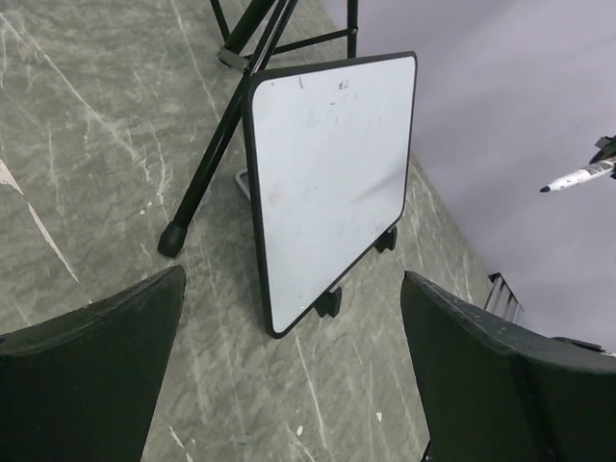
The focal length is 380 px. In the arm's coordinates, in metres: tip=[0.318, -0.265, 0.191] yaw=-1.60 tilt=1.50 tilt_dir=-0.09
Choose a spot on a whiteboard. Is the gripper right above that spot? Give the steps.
Whiteboard: pixel (328, 125)
Spot straight below the gripper: (141, 365)
Error right in the picture ≈ 0.061 m
Error up in the picture ≈ 0.175 m
Picture right, in the arm's axes = (cos(yaw), sin(yaw)) = (cos(-1.60), sin(-1.60)) = (-0.029, -1.000)
Picture up, in the arm's axes = (-sin(yaw), cos(yaw)) = (1.000, -0.029)
Move = error right × picture right + error up × picture up = 0.061 × (-0.029, -1.000) + 0.175 × (1.000, -0.029) = (0.173, -0.066) m
Target = tip + move = (0.318, -0.265) + (0.173, -0.066) = (0.491, -0.331) m
Length of the move = √(0.173² + (-0.066)²) = 0.185 m
Lined up (within 0.02 m)? 0.185 ≥ 0.02, so no
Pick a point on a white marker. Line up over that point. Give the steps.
White marker: pixel (603, 167)
Spot straight below the gripper: (141, 365)
Error right in the picture ≈ 0.195 m
Error up in the picture ≈ 0.114 m
Picture right, in the arm's axes = (cos(yaw), sin(yaw)) = (cos(-1.60), sin(-1.60)) = (-0.029, -1.000)
Picture up, in the arm's axes = (-sin(yaw), cos(yaw)) = (1.000, -0.029)
Move = error right × picture right + error up × picture up = 0.195 × (-0.029, -1.000) + 0.114 × (1.000, -0.029) = (0.108, -0.198) m
Target = tip + move = (0.318, -0.265) + (0.108, -0.198) = (0.426, -0.463) m
Length of the move = √(0.108² + (-0.198)²) = 0.226 m
Already lined up (within 0.02 m)? 0.226 ≥ 0.02, so no
